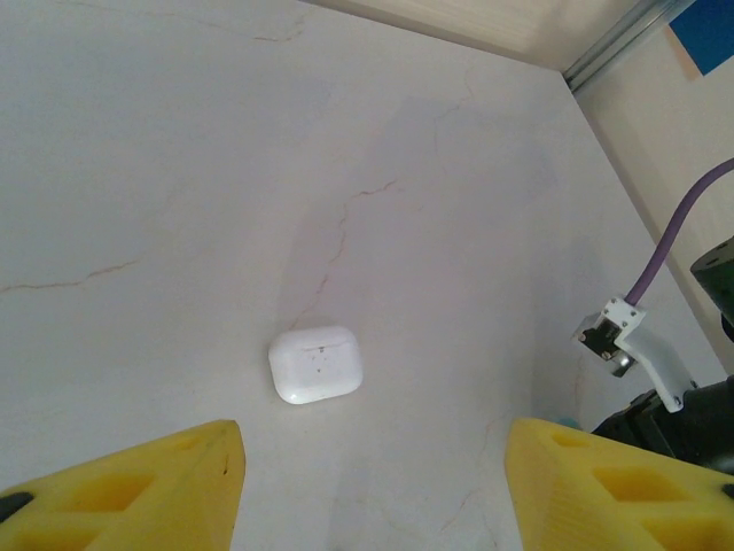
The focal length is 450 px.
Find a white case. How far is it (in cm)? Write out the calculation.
Pixel: (314, 364)
Opposite edges: (272, 373), (359, 353)
Span in pixels = sqrt((359 - 272)^2 + (373 - 353)^2) = 89 px
Real span: about 5.7 cm
Depth = focal length * real span / span in pixels = 450 * 5.7 / 89 = 28.8 cm
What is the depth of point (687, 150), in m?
0.636
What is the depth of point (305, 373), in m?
0.268
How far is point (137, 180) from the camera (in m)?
0.289
